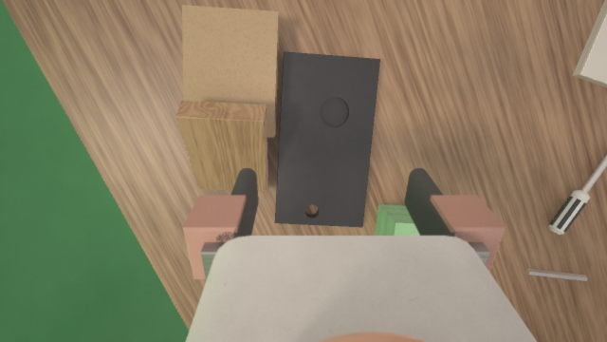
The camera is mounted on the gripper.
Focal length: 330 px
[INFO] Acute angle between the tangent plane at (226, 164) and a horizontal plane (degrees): 41
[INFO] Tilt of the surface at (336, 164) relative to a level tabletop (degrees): 0
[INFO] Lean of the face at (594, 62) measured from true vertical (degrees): 90
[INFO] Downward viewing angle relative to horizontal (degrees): 79
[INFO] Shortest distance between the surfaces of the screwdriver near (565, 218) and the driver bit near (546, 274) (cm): 5
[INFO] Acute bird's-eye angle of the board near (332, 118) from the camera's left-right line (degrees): 86
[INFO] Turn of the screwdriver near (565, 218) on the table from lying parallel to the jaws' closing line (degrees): 60
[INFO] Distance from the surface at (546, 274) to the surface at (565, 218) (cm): 7
